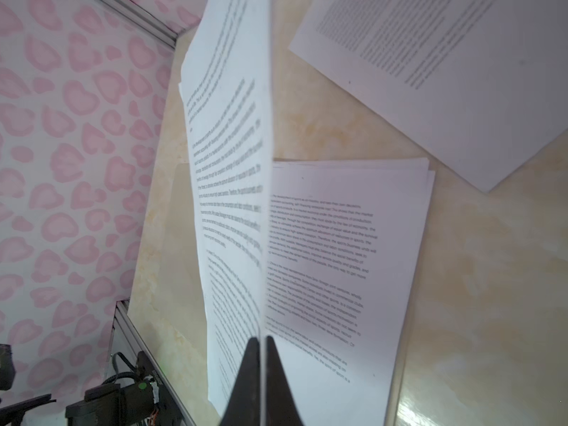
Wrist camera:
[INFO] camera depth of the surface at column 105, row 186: 597 mm
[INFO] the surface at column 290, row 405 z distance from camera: 62 mm
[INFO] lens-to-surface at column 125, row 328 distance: 605 mm
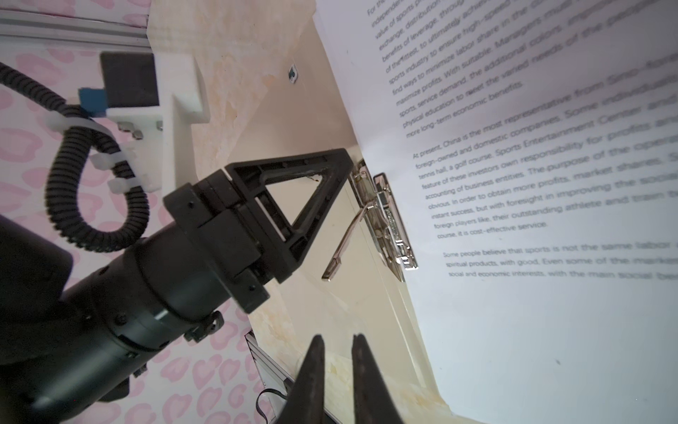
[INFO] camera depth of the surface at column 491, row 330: 156 mm
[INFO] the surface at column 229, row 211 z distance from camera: 114 mm
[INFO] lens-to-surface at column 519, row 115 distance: 112 mm
